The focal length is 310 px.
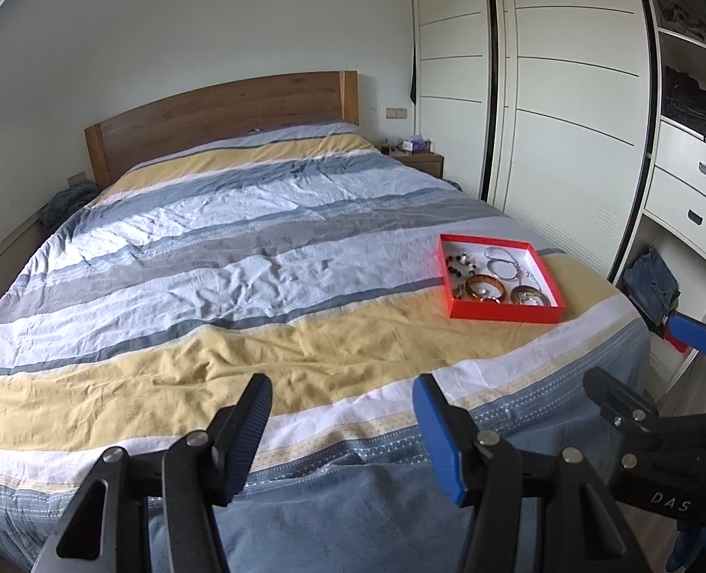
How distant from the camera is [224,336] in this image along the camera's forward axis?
39.8cm

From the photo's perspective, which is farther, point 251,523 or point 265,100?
point 265,100

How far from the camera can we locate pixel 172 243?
0.68 meters

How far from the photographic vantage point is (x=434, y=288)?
507mm

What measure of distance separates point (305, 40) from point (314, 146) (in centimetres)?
87.4

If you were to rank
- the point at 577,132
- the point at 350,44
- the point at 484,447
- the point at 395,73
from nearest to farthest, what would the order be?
the point at 484,447, the point at 577,132, the point at 350,44, the point at 395,73

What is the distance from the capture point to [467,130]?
5.238 feet

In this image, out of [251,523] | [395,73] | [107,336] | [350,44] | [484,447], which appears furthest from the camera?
[395,73]

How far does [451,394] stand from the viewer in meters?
0.33

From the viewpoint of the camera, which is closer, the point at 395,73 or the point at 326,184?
the point at 326,184

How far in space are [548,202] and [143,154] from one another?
2329 mm

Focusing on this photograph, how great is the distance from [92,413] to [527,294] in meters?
0.73

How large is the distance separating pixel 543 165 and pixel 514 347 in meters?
1.25

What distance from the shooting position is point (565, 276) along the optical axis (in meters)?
0.53

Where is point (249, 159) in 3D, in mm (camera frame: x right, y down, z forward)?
(-514, -647, 1381)

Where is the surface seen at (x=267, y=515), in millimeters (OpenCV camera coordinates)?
(-69, 189, 192)

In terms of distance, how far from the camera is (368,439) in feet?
0.91

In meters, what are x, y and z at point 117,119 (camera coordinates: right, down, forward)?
(-1.476, -1.093, 1.268)

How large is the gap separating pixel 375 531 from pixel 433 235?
58.1 cm

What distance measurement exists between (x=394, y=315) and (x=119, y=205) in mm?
1365

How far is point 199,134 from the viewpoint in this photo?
156.5 cm

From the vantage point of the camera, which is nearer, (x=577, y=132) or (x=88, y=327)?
(x=88, y=327)

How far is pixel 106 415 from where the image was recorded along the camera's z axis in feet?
0.91
